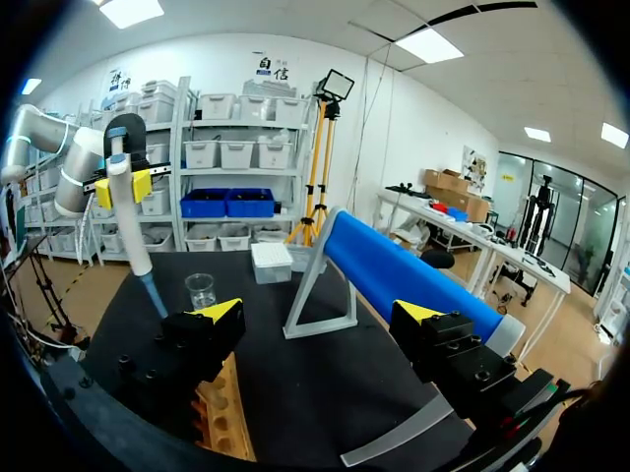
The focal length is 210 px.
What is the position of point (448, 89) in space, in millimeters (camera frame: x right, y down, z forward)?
(2057, -2238, 2261)

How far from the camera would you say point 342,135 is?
2.343m

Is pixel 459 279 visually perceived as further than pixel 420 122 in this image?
No

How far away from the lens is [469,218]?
2.447 meters

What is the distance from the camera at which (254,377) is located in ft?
0.922

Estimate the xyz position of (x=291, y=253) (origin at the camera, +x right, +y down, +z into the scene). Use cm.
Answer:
(-9.1, 7.6, 68.4)

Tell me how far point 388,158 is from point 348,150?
25.23 inches

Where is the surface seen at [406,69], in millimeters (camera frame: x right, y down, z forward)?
(1233, -2291, 2100)

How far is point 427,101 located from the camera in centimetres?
254.5

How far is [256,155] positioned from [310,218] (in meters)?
0.733

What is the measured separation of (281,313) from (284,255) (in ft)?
0.605

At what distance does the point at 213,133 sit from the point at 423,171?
303.4 cm

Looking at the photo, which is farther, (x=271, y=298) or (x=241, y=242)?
(x=241, y=242)

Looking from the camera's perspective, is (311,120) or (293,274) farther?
(311,120)

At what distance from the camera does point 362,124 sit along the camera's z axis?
2378 mm

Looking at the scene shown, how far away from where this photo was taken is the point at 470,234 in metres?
1.351

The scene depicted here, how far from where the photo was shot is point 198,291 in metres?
0.359

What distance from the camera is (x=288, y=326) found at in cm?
37.6

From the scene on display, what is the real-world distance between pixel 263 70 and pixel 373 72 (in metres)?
1.451

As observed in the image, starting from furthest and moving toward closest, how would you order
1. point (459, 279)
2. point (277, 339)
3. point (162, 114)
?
point (459, 279), point (162, 114), point (277, 339)

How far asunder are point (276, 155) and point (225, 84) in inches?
45.81

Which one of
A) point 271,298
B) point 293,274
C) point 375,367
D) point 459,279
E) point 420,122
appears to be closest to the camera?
point 375,367

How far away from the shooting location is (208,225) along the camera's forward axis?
6.464ft
